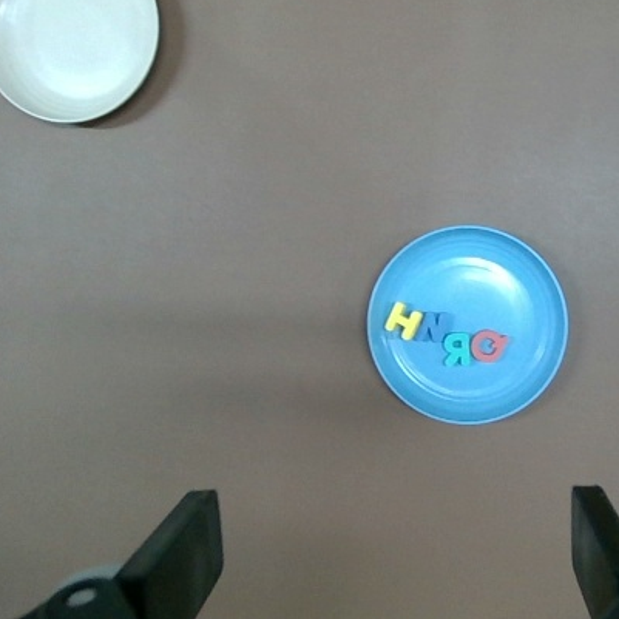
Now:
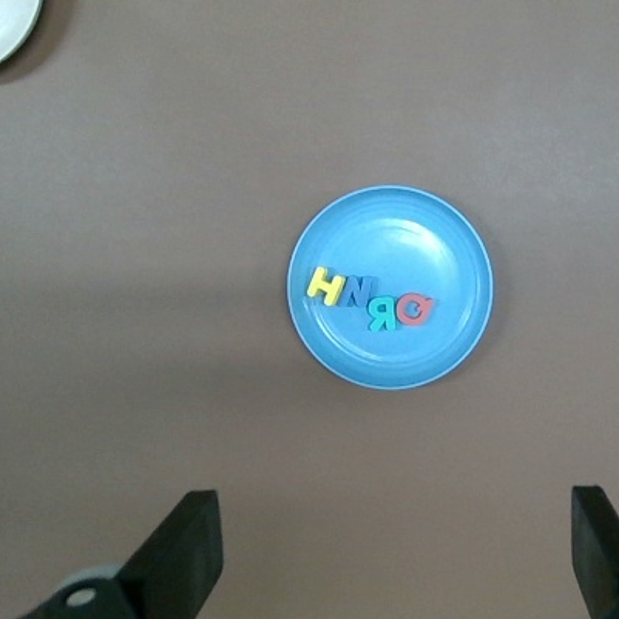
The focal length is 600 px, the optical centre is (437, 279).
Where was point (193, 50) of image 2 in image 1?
[287, 96]
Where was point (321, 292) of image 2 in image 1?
[399, 327]
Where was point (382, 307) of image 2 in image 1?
[457, 343]
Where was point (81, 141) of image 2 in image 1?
[181, 179]
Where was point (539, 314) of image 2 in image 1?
[612, 354]
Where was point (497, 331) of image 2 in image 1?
[570, 369]
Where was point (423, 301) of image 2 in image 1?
[498, 338]
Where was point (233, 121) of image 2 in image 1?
[321, 162]
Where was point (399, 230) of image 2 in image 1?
[475, 269]
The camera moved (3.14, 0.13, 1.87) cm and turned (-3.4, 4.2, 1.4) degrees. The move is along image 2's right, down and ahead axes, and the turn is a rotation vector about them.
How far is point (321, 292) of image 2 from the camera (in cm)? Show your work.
Match in image 1: (399, 327)
Lens distortion: small
Corrected for the turn = (399, 327) rotated by (3.4, -4.2, -1.4) degrees = (355, 293)
Disparity in x = 355 - 321 = 34 px
Pixels from centre = 355 - 437 = -82 px
Depth = (focal length · move right - pixels from centre · move ahead) / disparity = (600 · 3.14 - (-82) · 1.87) / 34 = (1884 - (-153.34)) / 34 = 2037.34 / 34 = 59.9 cm
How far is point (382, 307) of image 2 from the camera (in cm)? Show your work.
Match in image 1: (457, 343)
Lens distortion: small
Corrected for the turn = (457, 343) rotated by (3.4, -4.2, -1.4) degrees = (414, 307)
Disparity in x = 414 - 382 = 32 px
Pixels from centre = 414 - 437 = -23 px
Depth = (focal length · move right - pixels from centre · move ahead) / disparity = (600 · 3.14 - (-23) · 1.87) / 32 = (1884 - (-43.01)) / 32 = 1927.01 / 32 = 60.2 cm
